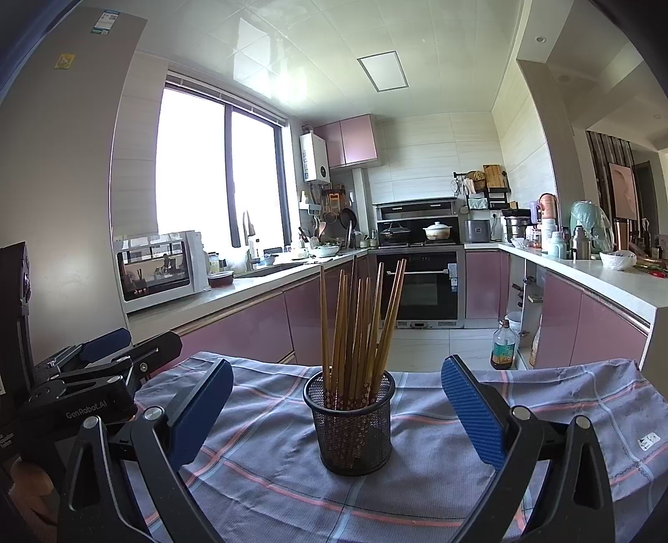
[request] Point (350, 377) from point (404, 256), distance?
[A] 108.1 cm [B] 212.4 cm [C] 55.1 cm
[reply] B
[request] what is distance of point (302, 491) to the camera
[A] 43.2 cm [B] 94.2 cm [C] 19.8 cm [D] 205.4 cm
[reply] C
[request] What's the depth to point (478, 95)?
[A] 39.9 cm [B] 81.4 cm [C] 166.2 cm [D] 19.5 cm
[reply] C
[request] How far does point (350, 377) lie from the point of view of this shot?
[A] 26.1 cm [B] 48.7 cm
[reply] A
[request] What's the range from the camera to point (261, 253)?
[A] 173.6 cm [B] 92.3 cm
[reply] A
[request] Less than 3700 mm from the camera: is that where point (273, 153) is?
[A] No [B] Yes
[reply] B
